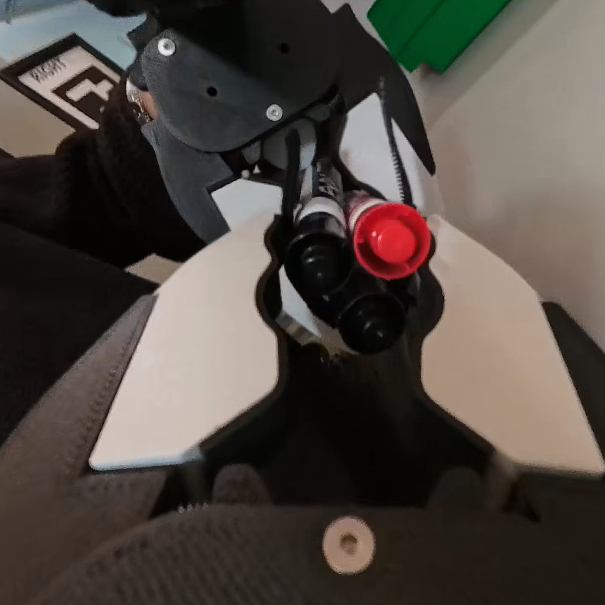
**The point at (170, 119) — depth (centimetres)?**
15.4 cm

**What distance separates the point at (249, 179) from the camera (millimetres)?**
165 mm

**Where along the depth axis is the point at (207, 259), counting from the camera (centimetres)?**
10.8 cm

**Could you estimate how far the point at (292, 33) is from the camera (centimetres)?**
14.6 cm

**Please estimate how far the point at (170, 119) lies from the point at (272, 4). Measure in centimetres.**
5.4 cm

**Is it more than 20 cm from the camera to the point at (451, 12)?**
yep

